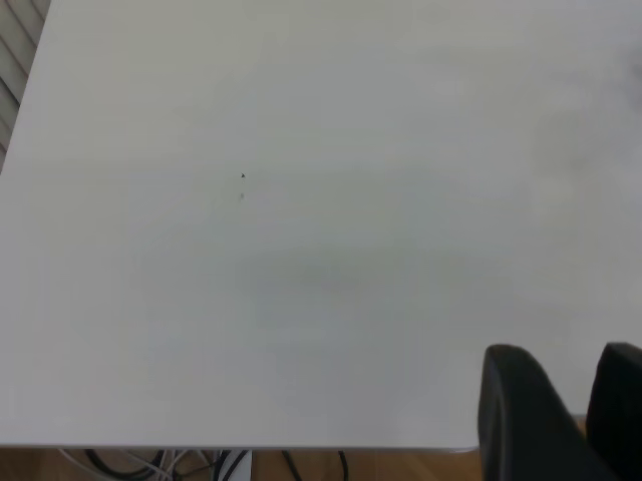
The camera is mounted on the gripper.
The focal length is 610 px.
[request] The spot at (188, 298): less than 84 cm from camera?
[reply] yes
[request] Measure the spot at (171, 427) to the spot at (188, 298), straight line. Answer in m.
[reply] 0.102 m
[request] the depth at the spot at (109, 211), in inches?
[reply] 21.1 in
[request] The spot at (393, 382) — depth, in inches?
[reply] 18.5 in
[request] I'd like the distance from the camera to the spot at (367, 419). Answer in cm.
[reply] 45.9 cm
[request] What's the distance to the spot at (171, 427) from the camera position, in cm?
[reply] 45.9 cm
